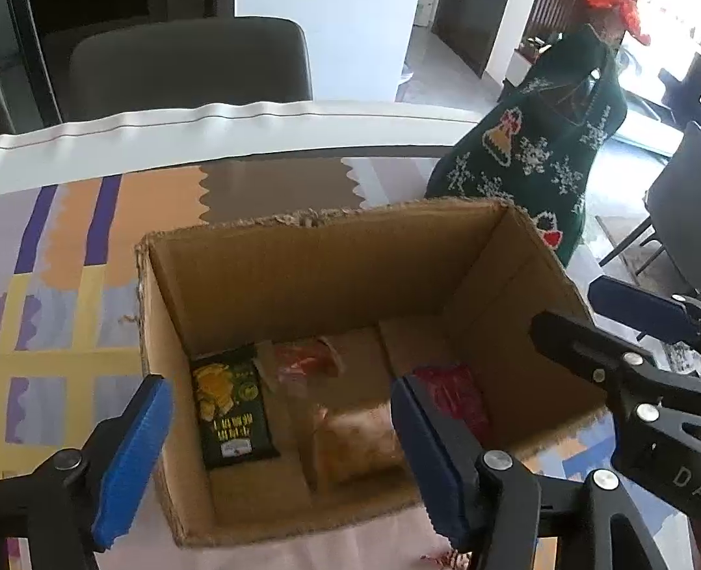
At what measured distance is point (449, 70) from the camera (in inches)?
97.33

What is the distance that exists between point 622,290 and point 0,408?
0.43m

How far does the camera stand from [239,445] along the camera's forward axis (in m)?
0.24

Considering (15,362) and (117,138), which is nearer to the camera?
(15,362)

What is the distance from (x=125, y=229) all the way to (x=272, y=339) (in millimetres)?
201

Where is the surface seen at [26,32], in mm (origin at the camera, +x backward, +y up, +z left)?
(-806, 874, 1043)

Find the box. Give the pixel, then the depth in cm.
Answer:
(324, 252), 22.7 cm

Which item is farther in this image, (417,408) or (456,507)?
(417,408)

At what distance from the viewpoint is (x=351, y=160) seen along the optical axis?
0.48 meters

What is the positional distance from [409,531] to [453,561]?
1.79 inches

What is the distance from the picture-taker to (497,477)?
0.240 ft

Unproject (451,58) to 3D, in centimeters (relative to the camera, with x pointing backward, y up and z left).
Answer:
(-264.1, 169.3, -83.7)

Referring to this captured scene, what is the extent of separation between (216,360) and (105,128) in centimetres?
39.0

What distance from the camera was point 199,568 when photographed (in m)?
0.21

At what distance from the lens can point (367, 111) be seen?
0.56m

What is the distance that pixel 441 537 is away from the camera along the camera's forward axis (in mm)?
256

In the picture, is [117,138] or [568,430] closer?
[568,430]

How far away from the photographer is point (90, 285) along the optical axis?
311mm
